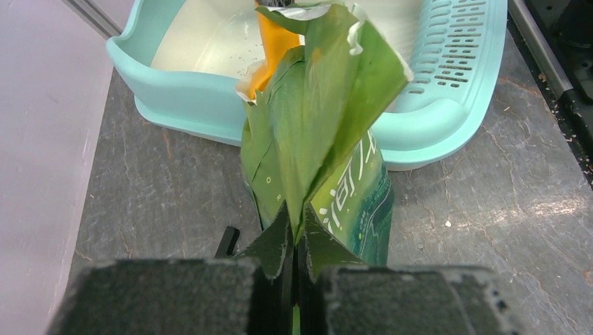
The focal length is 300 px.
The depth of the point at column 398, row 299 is 0.03 metres.
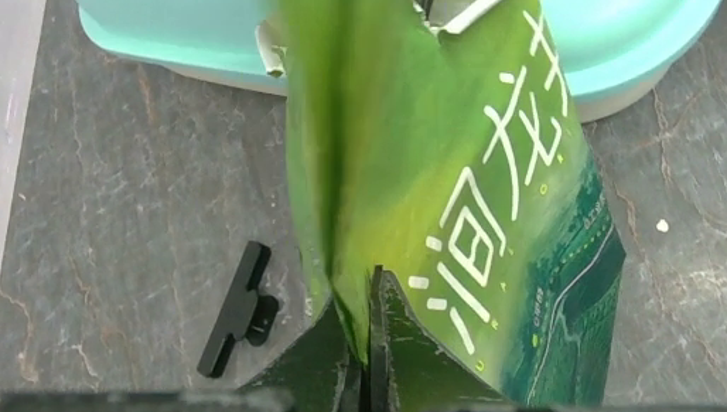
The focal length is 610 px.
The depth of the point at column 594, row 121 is 0.39 metres.
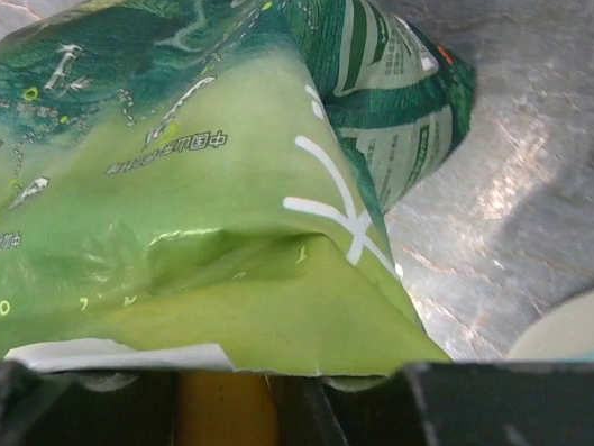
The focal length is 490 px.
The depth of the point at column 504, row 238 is 0.27 metres.
